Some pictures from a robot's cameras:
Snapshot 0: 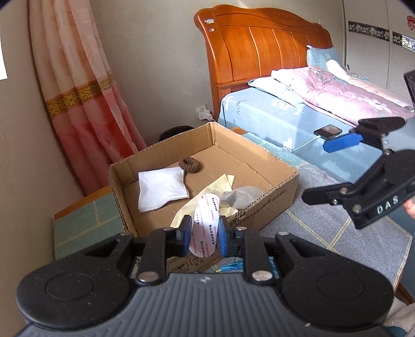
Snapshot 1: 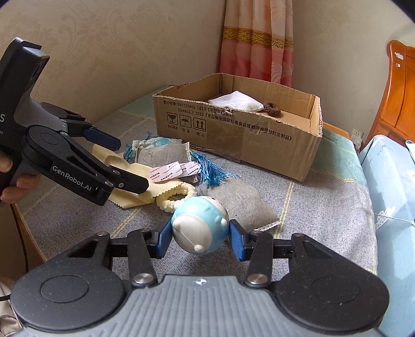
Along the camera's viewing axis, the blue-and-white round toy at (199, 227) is 12 cm out.
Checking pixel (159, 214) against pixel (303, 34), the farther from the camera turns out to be pixel (303, 34).
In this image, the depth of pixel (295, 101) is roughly 38 cm.
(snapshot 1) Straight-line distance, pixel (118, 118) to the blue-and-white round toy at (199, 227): 36 cm.
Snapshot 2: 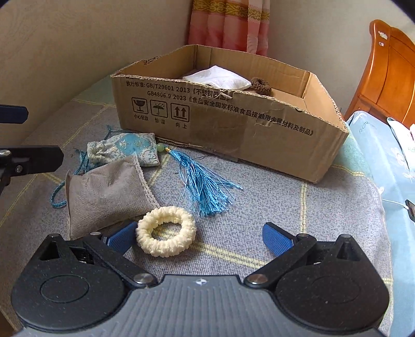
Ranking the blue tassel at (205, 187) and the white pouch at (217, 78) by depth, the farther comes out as the white pouch.
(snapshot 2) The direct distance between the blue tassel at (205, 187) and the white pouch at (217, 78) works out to 21 cm.
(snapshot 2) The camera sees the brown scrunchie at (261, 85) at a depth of 29 cm.
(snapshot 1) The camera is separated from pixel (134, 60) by 42 cm.
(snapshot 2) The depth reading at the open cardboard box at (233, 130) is 18 cm.
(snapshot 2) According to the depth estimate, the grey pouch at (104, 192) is 15 cm from the camera.
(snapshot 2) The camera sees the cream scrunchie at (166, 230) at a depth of 15 cm.
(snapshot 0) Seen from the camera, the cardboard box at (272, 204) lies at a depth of 26 cm.
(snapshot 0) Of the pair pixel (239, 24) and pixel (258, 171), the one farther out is pixel (239, 24).
